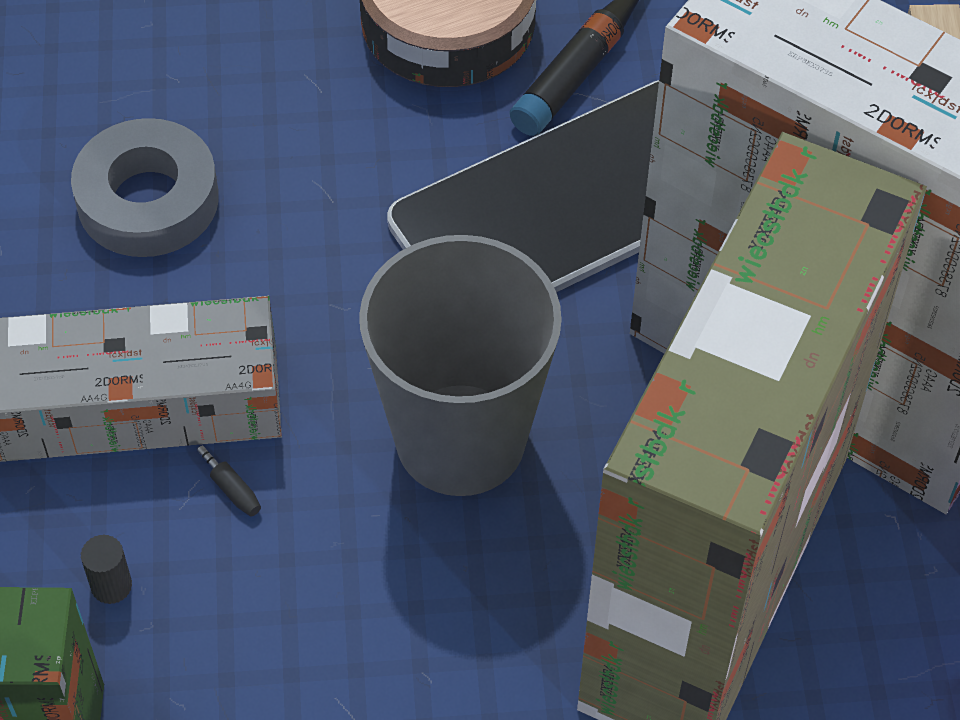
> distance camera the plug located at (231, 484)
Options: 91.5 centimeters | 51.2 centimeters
91.5 centimeters
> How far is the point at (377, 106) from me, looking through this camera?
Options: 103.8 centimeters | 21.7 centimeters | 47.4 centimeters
103.8 centimeters
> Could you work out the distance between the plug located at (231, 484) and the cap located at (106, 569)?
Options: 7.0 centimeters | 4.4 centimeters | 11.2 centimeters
7.0 centimeters
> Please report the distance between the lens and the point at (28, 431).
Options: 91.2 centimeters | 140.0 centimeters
91.2 centimeters
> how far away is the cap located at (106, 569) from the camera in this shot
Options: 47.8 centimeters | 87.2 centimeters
87.2 centimeters
